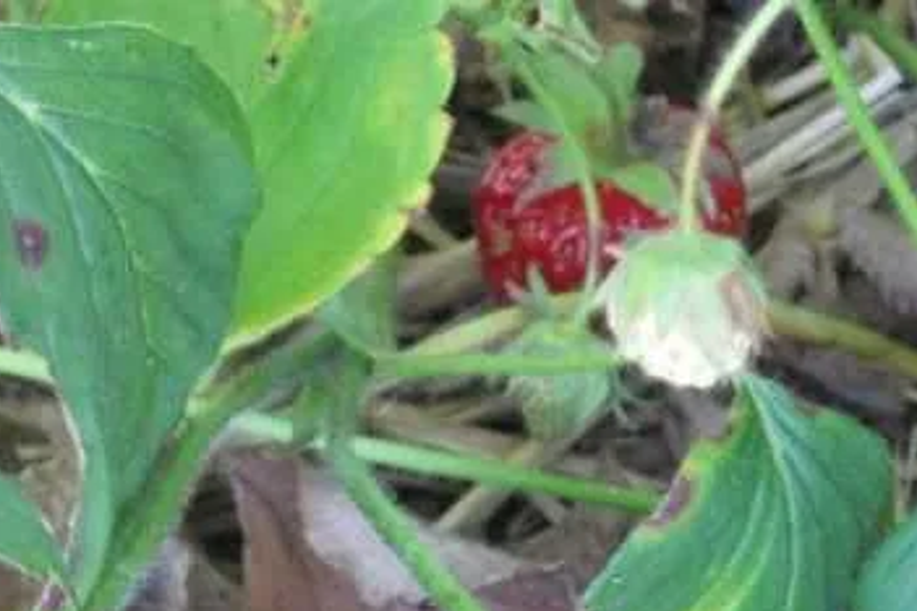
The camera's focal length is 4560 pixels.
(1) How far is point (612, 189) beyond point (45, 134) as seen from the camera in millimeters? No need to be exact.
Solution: Roughly 79 millimetres.
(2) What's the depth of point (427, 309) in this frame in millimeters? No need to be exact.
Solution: Roughly 543 millimetres.
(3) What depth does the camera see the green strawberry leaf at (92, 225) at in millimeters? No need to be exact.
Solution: Roughly 423 millimetres.
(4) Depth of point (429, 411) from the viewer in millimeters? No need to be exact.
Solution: Roughly 533 millimetres.
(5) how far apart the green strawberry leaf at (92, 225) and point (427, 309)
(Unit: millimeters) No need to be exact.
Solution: Roughly 123 millimetres.
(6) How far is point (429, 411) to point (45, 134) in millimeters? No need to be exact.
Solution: Roughly 117 millimetres.
